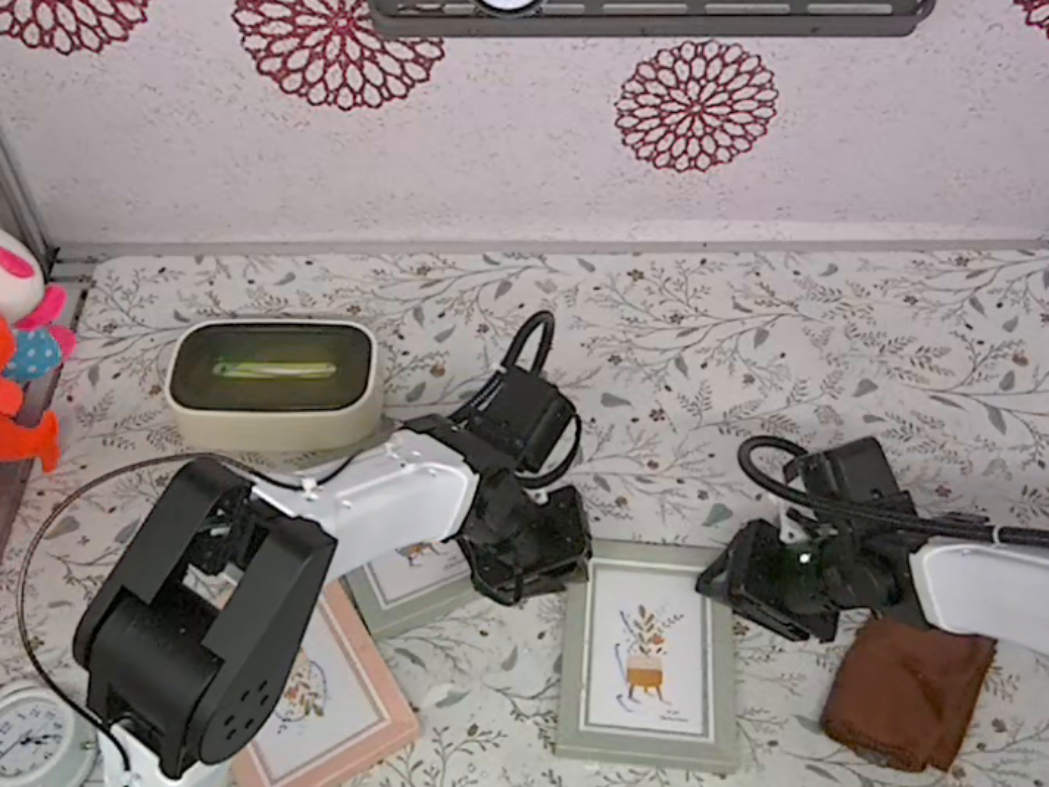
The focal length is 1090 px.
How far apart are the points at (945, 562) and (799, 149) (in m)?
0.628
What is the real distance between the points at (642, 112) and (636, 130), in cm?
2.4
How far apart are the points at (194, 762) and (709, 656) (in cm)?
50.7
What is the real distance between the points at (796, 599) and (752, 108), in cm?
54.4
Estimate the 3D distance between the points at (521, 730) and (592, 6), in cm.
61.8
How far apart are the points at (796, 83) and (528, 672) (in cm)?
64.8
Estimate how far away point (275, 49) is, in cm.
108.5
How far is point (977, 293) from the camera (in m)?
1.208
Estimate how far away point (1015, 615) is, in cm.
61.6
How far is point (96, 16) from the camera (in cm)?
105.0
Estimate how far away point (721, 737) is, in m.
0.871
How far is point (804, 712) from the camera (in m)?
0.902
